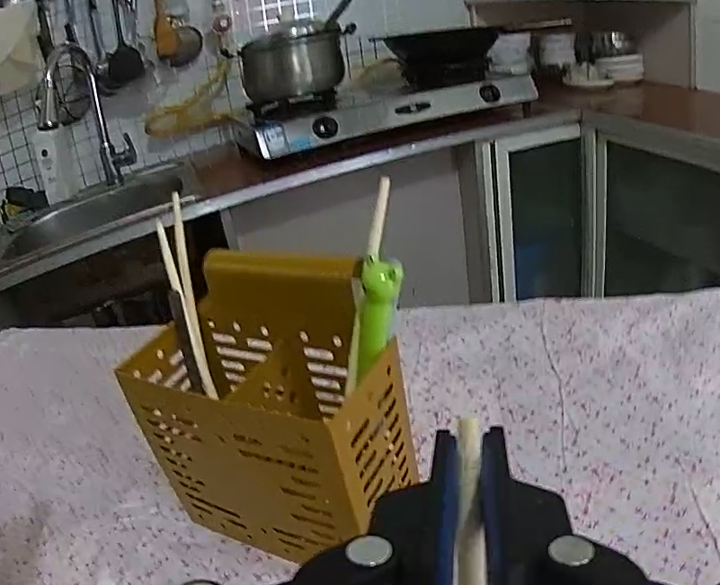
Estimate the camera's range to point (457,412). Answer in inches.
Around 16.2 inches
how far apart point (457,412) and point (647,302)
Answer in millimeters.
Around 233 millimeters
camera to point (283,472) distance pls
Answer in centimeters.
Around 26.7 centimeters
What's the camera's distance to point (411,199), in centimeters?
Around 127.7 centimeters
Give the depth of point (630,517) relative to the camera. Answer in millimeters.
Around 289 millimeters
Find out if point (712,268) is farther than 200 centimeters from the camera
No
